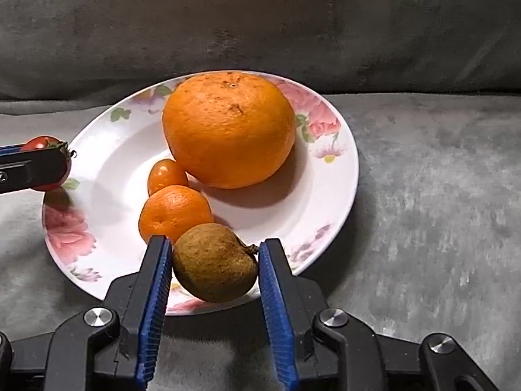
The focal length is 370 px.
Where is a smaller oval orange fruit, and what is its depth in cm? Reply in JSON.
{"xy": [173, 210], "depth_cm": 17.1}
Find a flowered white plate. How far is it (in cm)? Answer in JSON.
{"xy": [90, 221], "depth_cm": 20.3}
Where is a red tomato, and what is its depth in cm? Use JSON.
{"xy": [44, 141], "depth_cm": 18.4}
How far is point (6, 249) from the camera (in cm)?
22.1
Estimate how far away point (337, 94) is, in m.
0.264
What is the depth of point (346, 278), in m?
0.161
